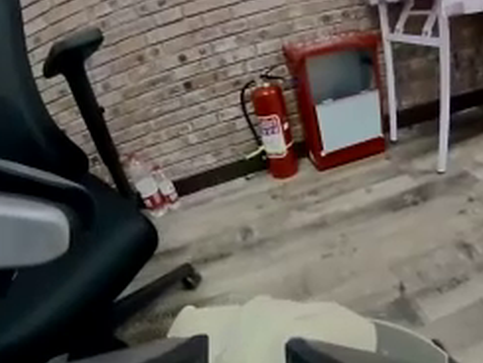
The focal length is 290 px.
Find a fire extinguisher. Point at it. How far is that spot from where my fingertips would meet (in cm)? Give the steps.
Where the fingertips would meet: pixel (224, 331), depth ≈ 10.7 cm
Fire extinguisher: pixel (271, 129), depth ≈ 125.4 cm
Forward = object depth - fingertip depth = 125.4 - 10.7 = 114.7 cm
Right of the fingertips ≈ 12.7 cm
Down from the fingertips ≈ -32.4 cm
Total distance = √(forward² + right² + down²) = √(114.7² + 12.7² + (-32.4)²) = 119.9 cm
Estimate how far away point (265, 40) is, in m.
1.198
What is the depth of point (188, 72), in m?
1.223
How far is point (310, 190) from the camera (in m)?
1.244
